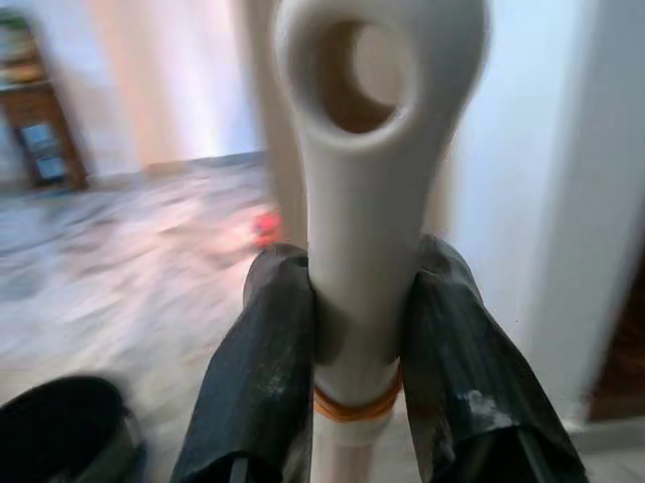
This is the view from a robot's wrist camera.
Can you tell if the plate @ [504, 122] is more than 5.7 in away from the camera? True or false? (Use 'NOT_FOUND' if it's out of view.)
NOT_FOUND

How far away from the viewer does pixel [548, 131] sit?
24 in

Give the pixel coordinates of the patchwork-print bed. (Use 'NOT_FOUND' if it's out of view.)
NOT_FOUND

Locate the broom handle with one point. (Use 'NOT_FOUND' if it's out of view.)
[369, 181]

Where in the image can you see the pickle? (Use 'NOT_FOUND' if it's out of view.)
NOT_FOUND

